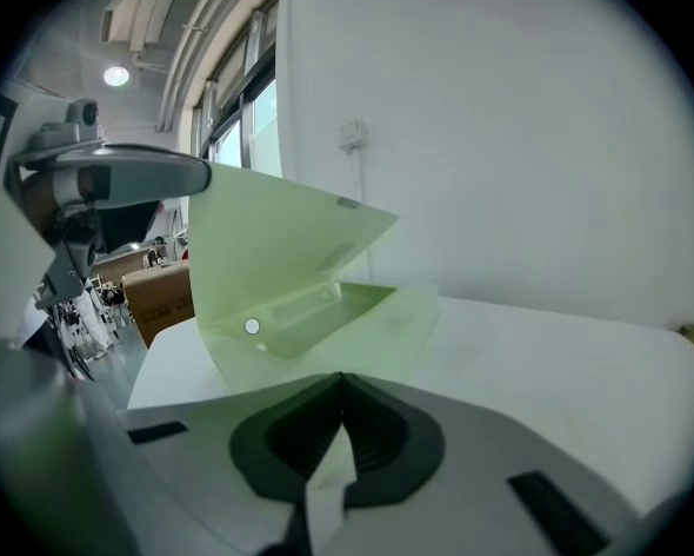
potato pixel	no potato in this image
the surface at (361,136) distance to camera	469 millimetres
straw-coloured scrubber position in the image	not in this picture
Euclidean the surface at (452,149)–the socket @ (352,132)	306 millimetres
